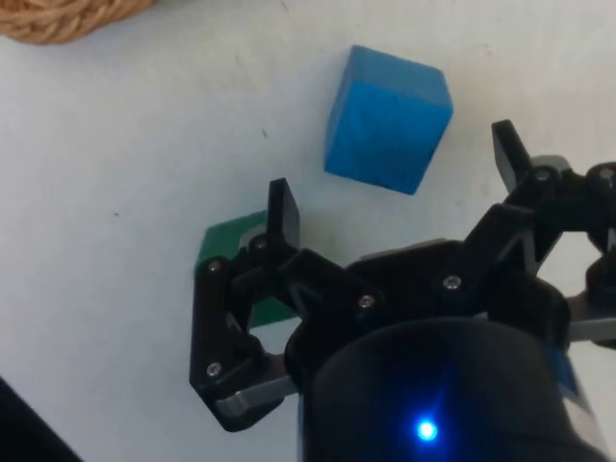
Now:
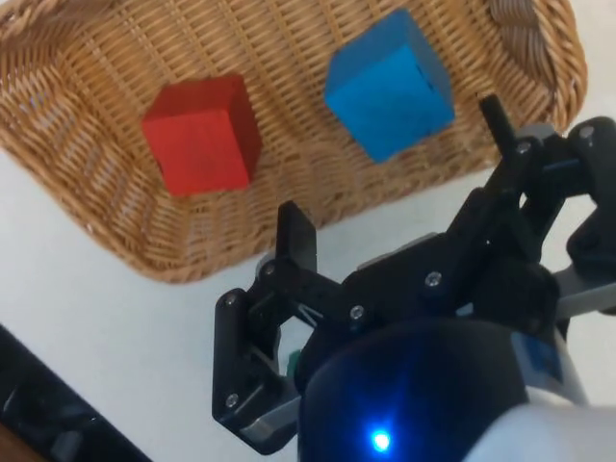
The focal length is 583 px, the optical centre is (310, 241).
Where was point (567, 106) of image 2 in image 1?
out of view
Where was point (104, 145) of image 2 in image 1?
out of view
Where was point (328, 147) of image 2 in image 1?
out of view
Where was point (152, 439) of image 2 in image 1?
[7, 348]
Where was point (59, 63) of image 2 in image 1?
out of view
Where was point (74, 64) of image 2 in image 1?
out of view
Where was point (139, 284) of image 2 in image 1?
out of view
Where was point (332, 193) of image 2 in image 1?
out of view
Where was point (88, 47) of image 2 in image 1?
out of view
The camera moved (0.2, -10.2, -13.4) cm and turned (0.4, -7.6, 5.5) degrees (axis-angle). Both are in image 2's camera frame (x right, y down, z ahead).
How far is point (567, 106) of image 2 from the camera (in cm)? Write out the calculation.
In image 1: out of view, so can't triangulate
Depth ≈ 29.6 cm
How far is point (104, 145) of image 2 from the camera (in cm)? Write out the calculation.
In image 1: out of view, so can't triangulate
Depth ≈ 37.9 cm
